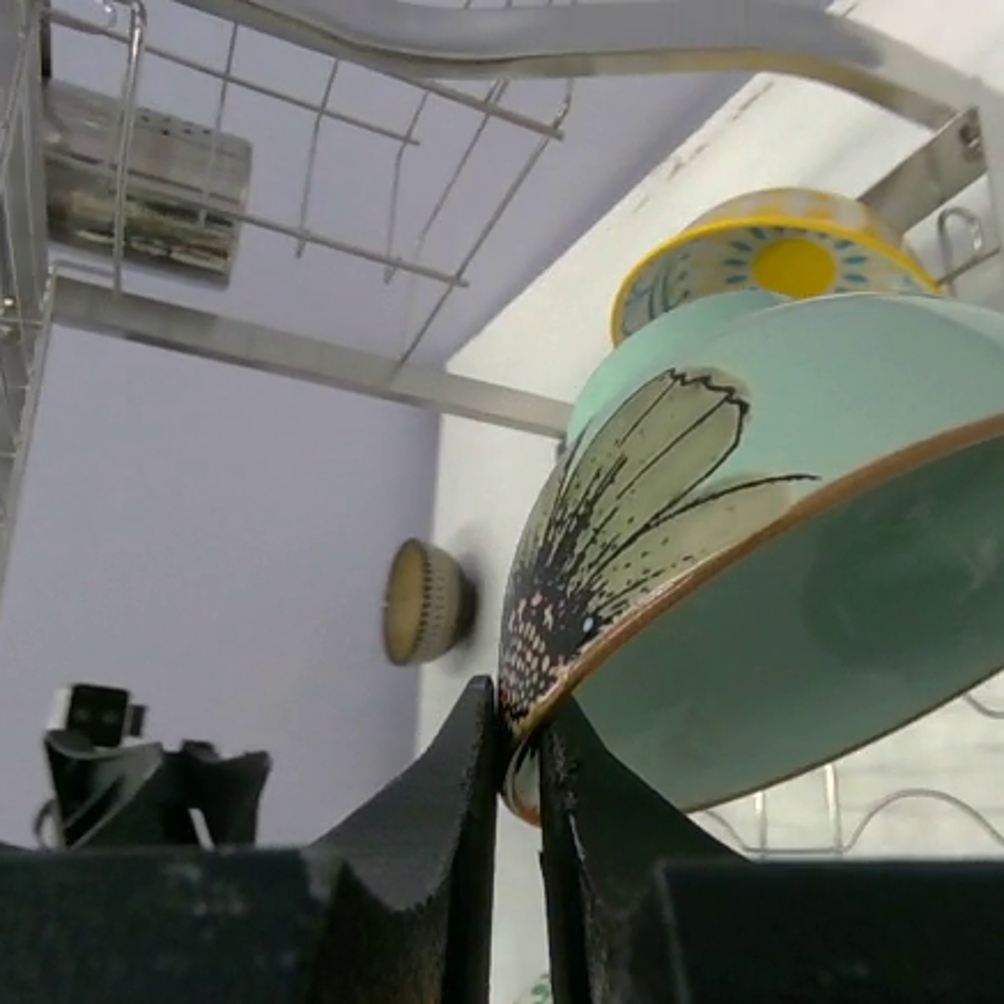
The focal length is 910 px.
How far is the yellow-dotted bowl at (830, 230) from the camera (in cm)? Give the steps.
Physical span ≈ 8.9 cm
Opposite edges: (628, 276), (898, 234)
Span in the image = √((898 - 628)² + (276 - 234)²) = 273 px
Depth = focal length · physical span / span in the image = 910 · 8.9 / 273 = 29.7 cm
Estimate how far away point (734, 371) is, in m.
0.119
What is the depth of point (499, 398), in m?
0.493
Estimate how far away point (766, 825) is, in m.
0.432
